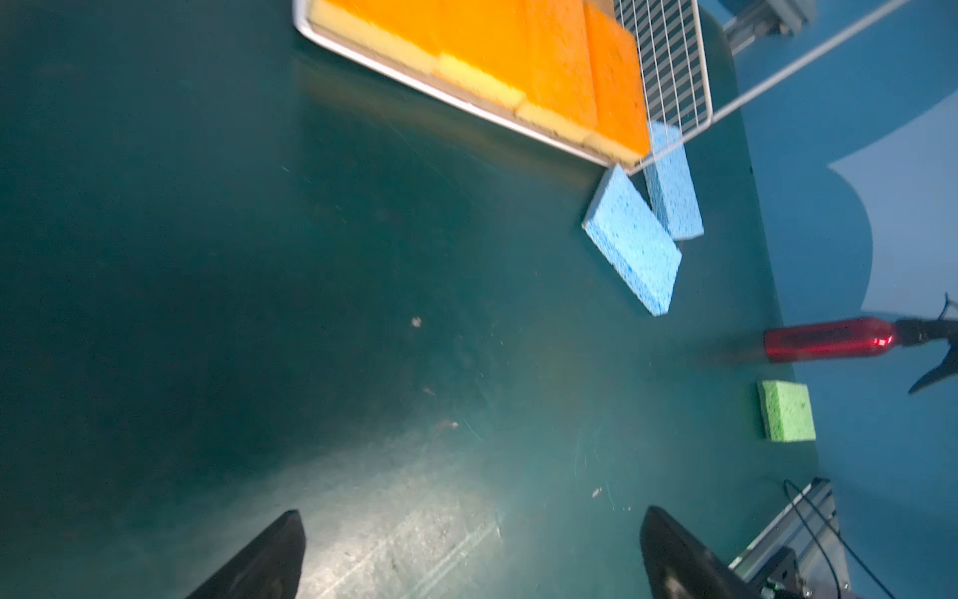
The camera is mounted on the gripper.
Operator: Are the gripper's fingertips right or left of the light blue sponge near (620, 223) from this viewpoint?
(1) left
(2) right
Robot: 1
Operator: For avoiding the orange sponge near (620, 138), which lateral direction is correct for the gripper?
(1) right
(2) left
Robot: 2
Operator: Is it true that advancing the gripper 11 cm would make its fingertips overshoot the orange sponge near (620, 138)?
(1) Yes
(2) No
Robot: 2
